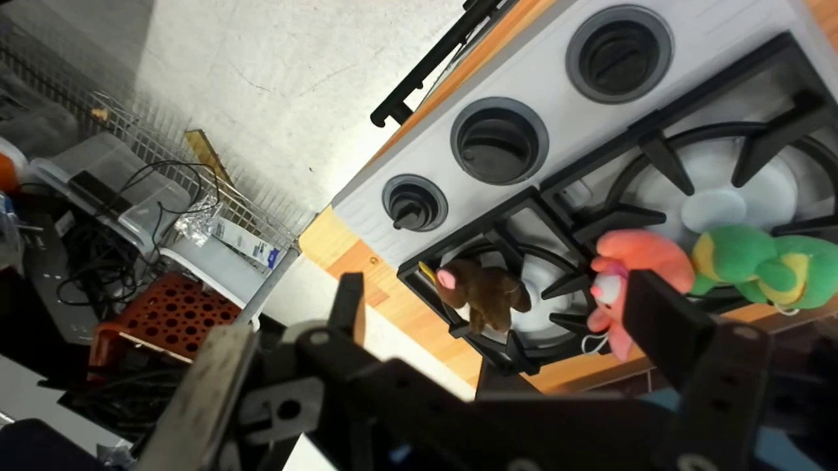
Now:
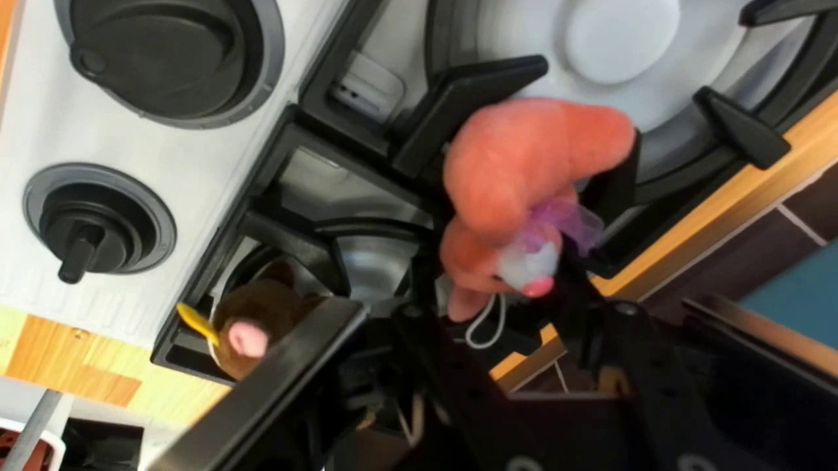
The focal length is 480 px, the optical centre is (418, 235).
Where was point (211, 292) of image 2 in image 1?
[451, 256]
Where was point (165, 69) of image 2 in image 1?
[488, 165]
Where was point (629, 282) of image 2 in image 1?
hidden
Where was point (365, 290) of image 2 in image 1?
[531, 284]
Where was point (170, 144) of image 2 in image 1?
[467, 185]
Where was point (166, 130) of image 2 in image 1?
[468, 179]
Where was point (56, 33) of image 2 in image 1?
[444, 131]
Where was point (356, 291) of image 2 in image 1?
[526, 282]
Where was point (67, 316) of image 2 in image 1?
[373, 243]
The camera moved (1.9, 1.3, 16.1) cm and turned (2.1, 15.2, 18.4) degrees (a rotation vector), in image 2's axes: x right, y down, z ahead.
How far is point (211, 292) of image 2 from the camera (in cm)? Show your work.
Match in image 1: (451, 256)
Lens distortion: small
Corrected for the turn = (451, 256) rotated by (-2.1, -15.2, -18.4) degrees = (333, 283)
Shift in x = 333 − 211 = 122 px
Pixels from centre = 333 − 418 = -85 px
Depth = (focal length × move right − pixels from centre × move ahead) ÷ shift = (480 × 1.9 − (-85) × 16.1) ÷ 122 = (912 − (-1368.5)) ÷ 122 = 2280.5 ÷ 122 = 18.7 cm
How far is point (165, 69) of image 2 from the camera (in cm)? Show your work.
Match in image 1: (488, 165)
Lens distortion: small
Corrected for the turn = (488, 165) rotated by (-2.1, -15.2, -18.4) degrees = (339, 184)
Shift in x = 339 − 165 = 174 px
Pixels from centre = 339 − 418 = -79 px
Depth = (focal length × move right − pixels from centre × move ahead) ÷ shift = (480 × 1.9 − (-79) × 16.1) ÷ 174 = (912 − (-1271.9)) ÷ 174 = 2183.9 ÷ 174 = 12.6 cm
